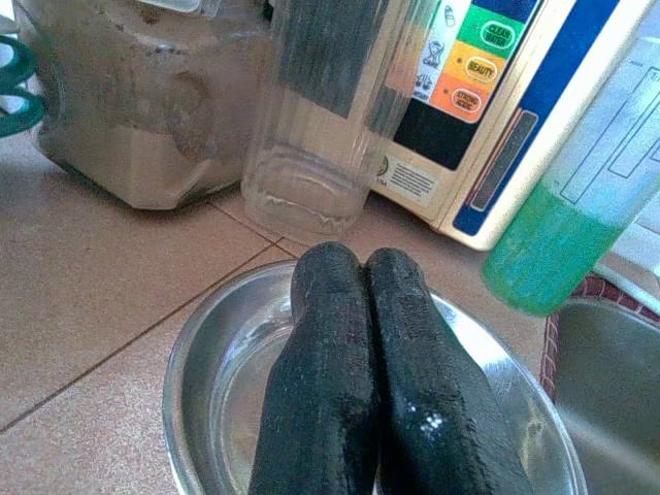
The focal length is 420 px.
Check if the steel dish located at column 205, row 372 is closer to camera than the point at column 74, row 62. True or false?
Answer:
true
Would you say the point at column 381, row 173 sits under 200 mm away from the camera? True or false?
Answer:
false
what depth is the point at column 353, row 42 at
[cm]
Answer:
22.8 cm
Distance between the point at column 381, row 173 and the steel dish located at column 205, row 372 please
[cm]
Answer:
20.1 cm
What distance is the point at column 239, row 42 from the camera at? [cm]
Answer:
21.0 cm
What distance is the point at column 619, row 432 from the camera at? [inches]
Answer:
15.6 in
